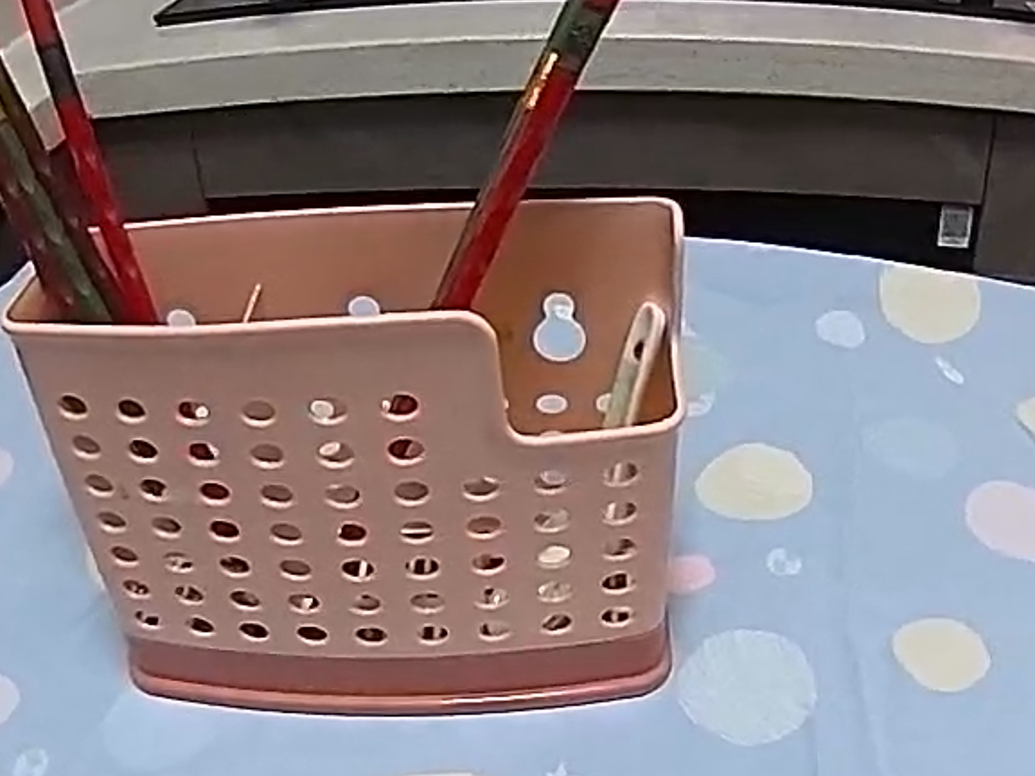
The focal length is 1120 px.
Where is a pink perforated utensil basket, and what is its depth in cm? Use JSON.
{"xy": [311, 503], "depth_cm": 29.9}
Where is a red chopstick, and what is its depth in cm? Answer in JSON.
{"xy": [592, 0], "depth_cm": 26.3}
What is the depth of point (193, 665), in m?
0.350
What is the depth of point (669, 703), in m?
0.352
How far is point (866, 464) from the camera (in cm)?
44.0
